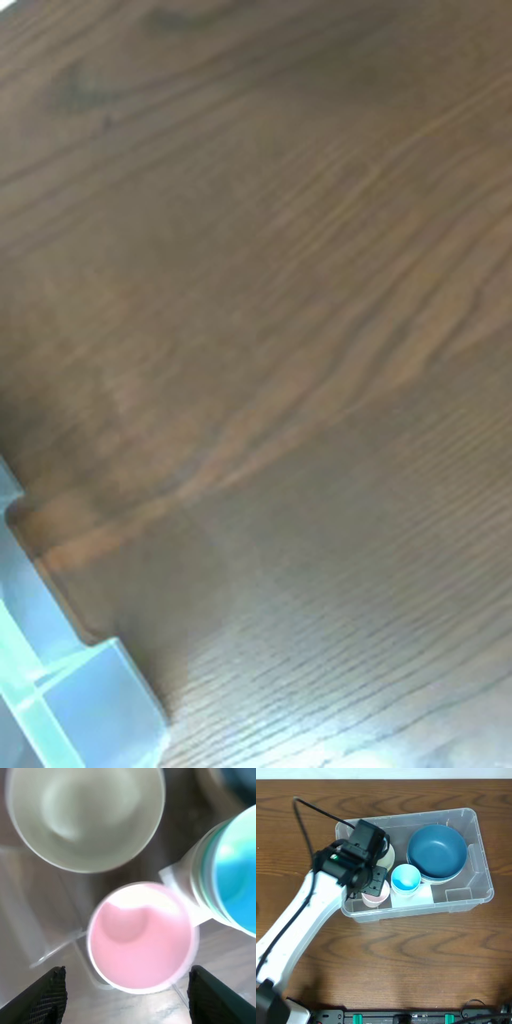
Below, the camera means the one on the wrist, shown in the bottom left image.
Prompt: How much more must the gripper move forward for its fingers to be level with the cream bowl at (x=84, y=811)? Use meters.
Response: Approximately 0.16 meters

